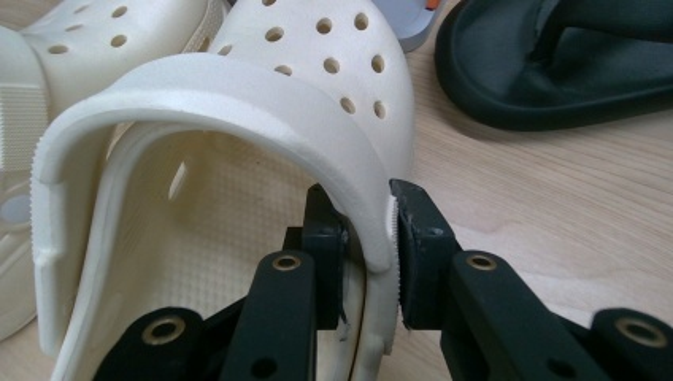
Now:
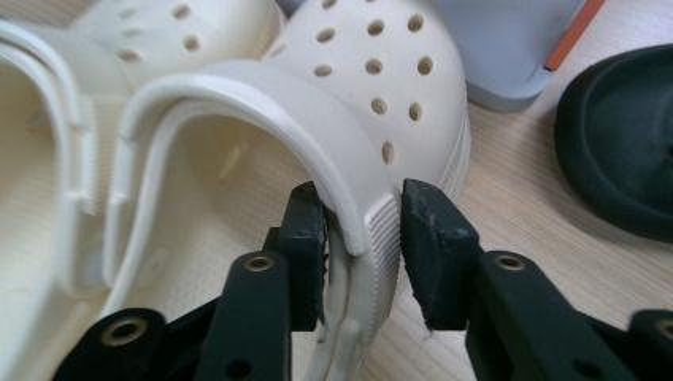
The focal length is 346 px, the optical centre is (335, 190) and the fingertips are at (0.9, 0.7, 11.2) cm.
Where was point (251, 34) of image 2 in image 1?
[183, 30]
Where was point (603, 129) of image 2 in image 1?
[471, 49]
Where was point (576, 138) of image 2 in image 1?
[449, 60]
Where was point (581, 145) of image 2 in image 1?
[453, 65]
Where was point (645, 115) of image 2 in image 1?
[505, 32]
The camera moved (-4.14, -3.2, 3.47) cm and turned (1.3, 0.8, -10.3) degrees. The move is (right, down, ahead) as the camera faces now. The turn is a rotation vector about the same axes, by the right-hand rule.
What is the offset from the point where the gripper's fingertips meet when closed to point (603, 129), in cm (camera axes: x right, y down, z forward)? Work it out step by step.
Same point in image 1: (471, 49)
Lens distortion: small
Without the rotation = (471, 49) rotated by (-1.3, -0.8, 10.3) degrees = (486, 84)
Disparity in x = 486 - 603 = -117 px
Pixels from centre = 486 - 335 = 151 px
Depth = (focal length · move right - pixels from centre · move ahead) / disparity = (346 · (-4.14) - 151 · 3.47) / (-117) = (-1432.44 - 523.97) / (-117) = -1956.41 / (-117) = 16.7 cm
Right of the camera ≈ 13.1 cm
Down from the camera ≈ -3.0 cm
Offset = (right, down, depth) - fingertips = (13.1, -3.0, 16.7) - (0.9, 0.7, 11.2) = (12.2, -3.7, 5.5) cm
Would closing now pinch that exact spot? no
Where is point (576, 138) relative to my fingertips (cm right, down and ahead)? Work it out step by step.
Same point in image 1: (449, 60)
Lens distortion: small
Without the rotation = (449, 60) rotated by (-1.3, -0.8, 10.3) degrees = (463, 91)
Disparity in x = 463 - 576 = -113 px
Pixels from centre = 463 - 335 = 128 px
Depth = (focal length · move right - pixels from centre · move ahead) / disparity = (346 · (-4.14) - 128 · 3.47) / (-113) = (-1432.44 - 444.16) / (-113) = -1876.6 / (-113) = 16.6 cm
Right of the camera = (x - centre x) · depth / focal length = (576 - 335) · 16.6 / 346 = 11.6 cm
Down from the camera = (y - centre y) · depth / focal length = (138 - 190) · 16.6 / 346 = -2.5 cm
Offset = (right, down, depth) - fingertips = (11.6, -2.5, 16.6) - (0.9, 0.7, 11.2) = (10.7, -3.2, 5.4) cm
Would closing now pinch that exact spot? no
